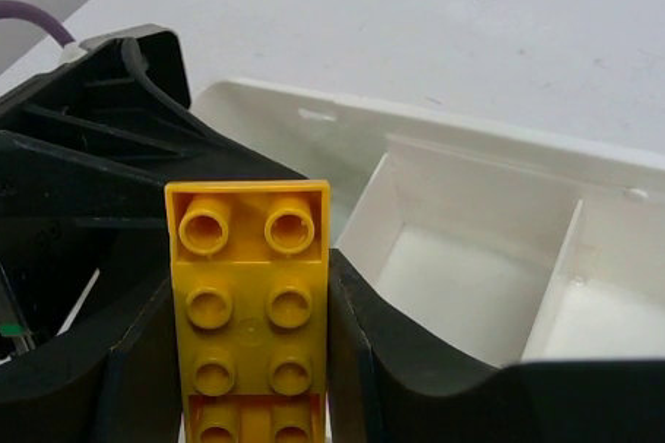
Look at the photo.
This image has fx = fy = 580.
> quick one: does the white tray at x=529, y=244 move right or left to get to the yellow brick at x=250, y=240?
Left
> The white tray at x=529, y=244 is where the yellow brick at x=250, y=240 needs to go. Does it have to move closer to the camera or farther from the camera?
Farther
